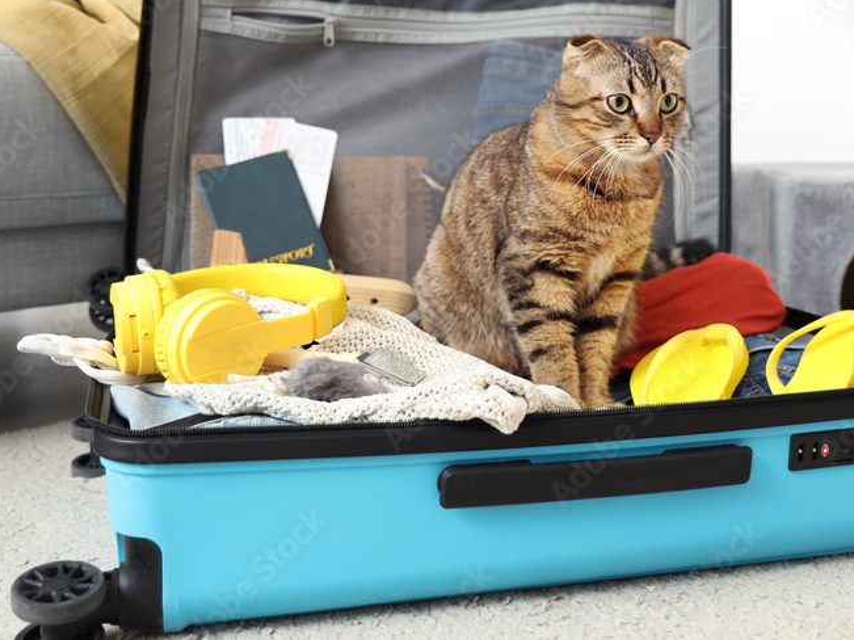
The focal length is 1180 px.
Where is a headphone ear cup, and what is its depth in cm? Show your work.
Position in the image: (209, 337)
Opposite edges: (156, 348), (263, 328)
Size in pixels = √((263 − 156)² + (348 − 328)²) = 109 px
Physical size ≈ 8.2 cm
Distance = focal length × physical size ÷ size in pixels = 1180 × 8.2 ÷ 109 = 88.8 cm
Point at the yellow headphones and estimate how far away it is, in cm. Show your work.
Position in the image: (218, 319)
Opposite edges: (116, 335), (346, 298)
Size in pixels = √((346 − 116)² + (335 − 298)²) = 233 px
Physical size ≈ 18.1 cm
Distance = focal length × physical size ÷ size in pixels = 1180 × 18.1 ÷ 233 = 91.7 cm
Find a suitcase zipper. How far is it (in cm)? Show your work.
Position in the image: (417, 24)
Opposite edges: (201, 20), (665, 24)
Size in pixels = √((665 − 201)² + (24 − 20)²) = 464 px
Physical size ≈ 51.4 cm
Distance = focal length × physical size ÷ size in pixels = 1180 × 51.4 ÷ 464 = 130.7 cm
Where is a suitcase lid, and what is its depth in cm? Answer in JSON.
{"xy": [399, 19], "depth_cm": 130.6}
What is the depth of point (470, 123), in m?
1.311
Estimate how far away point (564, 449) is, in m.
0.863
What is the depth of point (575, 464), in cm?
85.7
